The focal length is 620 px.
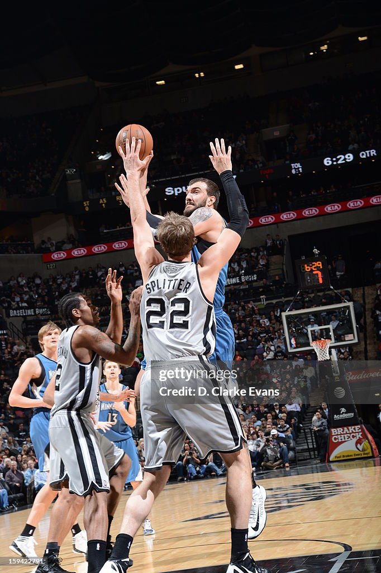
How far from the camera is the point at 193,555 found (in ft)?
15.9

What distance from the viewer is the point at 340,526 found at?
17.5 ft

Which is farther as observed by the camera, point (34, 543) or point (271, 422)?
point (271, 422)

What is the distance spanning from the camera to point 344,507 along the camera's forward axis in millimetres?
6562

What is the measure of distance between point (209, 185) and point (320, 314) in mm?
13330

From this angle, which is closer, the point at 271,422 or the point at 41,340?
the point at 41,340

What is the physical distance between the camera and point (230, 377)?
13.7 feet

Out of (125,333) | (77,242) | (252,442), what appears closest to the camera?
(252,442)

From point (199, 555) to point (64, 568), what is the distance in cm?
113

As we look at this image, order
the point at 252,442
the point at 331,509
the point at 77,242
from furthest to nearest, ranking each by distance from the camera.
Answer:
1. the point at 77,242
2. the point at 252,442
3. the point at 331,509

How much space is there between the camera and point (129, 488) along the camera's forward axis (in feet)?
55.4

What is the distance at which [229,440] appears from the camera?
3.59 metres

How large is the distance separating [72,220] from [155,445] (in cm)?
3047

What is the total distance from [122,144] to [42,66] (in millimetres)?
31505

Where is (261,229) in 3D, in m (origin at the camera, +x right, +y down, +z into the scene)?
(3.40, -2.75, 30.06)

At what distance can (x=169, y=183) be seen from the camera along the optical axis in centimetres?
2986

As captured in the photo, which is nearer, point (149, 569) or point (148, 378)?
point (148, 378)

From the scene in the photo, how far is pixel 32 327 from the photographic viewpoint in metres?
26.5

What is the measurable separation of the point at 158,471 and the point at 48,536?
1461 mm

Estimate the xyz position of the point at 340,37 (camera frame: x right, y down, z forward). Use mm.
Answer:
(8199, -13574, 34156)

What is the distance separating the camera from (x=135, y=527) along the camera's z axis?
138 inches

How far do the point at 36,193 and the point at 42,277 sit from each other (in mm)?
4331

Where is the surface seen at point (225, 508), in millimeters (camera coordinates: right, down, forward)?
(478, 3035, 8562)
